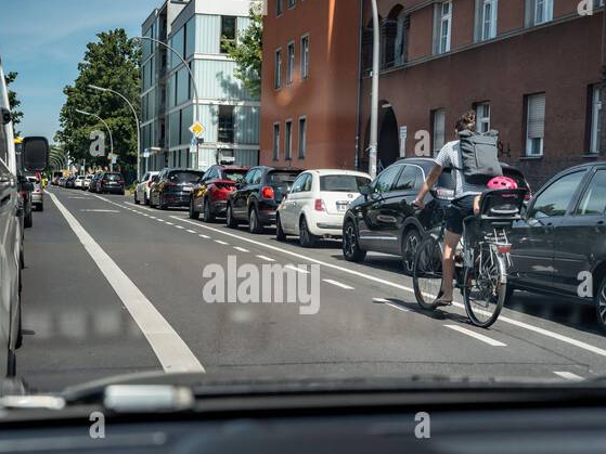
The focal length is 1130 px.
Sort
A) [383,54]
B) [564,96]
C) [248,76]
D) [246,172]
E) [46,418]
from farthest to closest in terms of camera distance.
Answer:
1. [248,76]
2. [383,54]
3. [246,172]
4. [564,96]
5. [46,418]

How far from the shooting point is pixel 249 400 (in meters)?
1.81

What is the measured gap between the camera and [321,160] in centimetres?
4261

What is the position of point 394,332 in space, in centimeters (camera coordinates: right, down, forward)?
(81, 94, 1012)

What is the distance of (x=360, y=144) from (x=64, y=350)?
105 feet

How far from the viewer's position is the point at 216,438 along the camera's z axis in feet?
5.52

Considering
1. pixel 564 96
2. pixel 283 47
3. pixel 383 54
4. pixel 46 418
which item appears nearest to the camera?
pixel 46 418

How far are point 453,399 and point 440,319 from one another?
9.45 m

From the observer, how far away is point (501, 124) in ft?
95.1

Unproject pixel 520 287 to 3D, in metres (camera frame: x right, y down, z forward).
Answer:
(2.37, 0.67, 12.46)

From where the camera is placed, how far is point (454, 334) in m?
10.1

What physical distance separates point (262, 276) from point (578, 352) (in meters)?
6.96

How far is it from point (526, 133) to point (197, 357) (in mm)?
20831

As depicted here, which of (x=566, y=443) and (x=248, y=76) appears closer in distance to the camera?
(x=566, y=443)

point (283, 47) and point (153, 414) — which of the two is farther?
point (283, 47)

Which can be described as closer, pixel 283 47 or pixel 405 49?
pixel 405 49

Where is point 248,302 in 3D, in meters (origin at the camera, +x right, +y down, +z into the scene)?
(-0.59, 0.83, 12.32)

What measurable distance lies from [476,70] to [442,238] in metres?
19.8

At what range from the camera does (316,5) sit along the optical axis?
4463 cm

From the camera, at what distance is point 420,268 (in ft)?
40.3

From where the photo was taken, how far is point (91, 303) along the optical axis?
11926 millimetres

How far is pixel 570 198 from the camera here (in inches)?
461

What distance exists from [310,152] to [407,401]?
42675 millimetres
